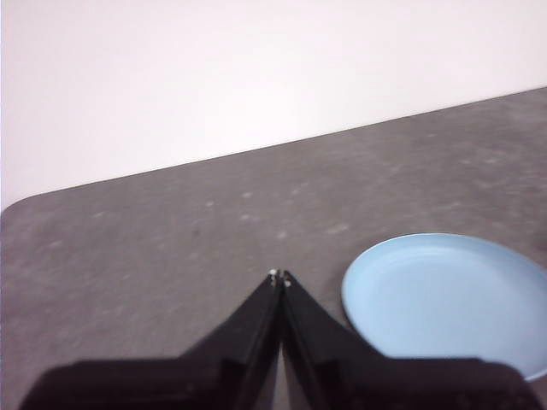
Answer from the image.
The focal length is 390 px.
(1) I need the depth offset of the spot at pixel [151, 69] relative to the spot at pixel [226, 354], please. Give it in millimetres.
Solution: 633
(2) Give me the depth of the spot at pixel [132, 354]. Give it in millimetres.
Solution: 391
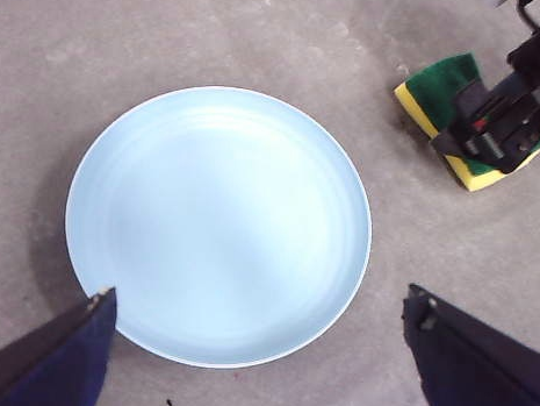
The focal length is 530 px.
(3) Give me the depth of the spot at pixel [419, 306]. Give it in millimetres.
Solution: 101
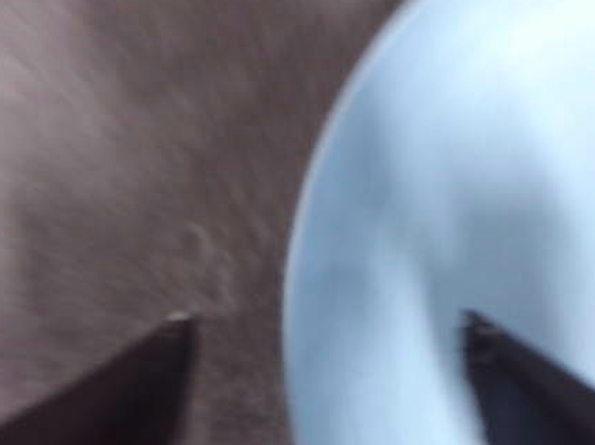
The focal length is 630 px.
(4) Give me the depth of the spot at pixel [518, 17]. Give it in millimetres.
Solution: 151
